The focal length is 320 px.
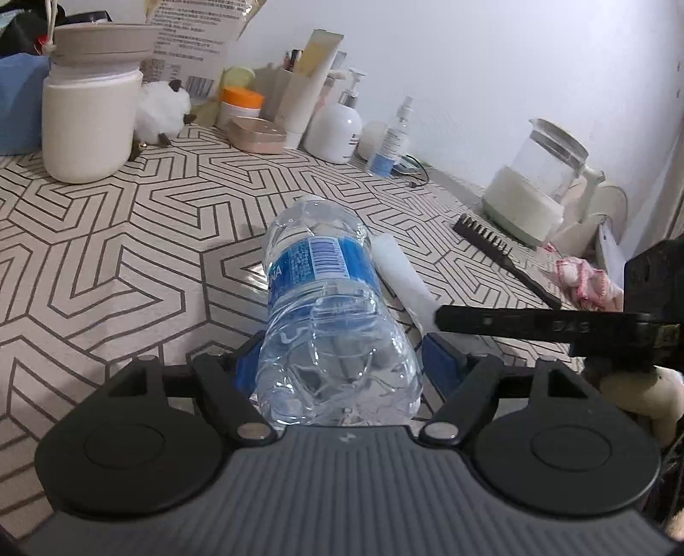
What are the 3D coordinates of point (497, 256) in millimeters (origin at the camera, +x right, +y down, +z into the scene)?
(212, -20, 437)

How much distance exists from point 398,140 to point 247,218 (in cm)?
29.8

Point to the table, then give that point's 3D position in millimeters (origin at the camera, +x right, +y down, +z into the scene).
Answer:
[127, 239], at (-163, -22, 194)

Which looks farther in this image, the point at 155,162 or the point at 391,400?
the point at 155,162

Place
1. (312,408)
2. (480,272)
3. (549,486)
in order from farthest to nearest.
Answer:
(480,272)
(312,408)
(549,486)

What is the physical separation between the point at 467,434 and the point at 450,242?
1.300 feet

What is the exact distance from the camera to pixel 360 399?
0.121 meters

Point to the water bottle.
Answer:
(325, 309)

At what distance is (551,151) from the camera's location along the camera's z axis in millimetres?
511

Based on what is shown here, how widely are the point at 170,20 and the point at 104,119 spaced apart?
252mm

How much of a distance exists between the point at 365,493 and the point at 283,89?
21.19 inches

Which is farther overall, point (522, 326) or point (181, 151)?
point (181, 151)

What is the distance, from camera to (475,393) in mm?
77

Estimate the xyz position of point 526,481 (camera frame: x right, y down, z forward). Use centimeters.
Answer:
(3.1, 3.8, 4.3)

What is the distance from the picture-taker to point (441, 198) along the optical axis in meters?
0.599

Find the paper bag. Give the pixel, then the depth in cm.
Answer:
[192,38], 31.4 cm

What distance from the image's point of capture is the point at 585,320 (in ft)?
0.516

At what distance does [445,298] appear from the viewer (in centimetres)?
31.6

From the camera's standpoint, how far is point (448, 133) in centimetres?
70.7

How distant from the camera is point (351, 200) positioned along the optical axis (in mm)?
407
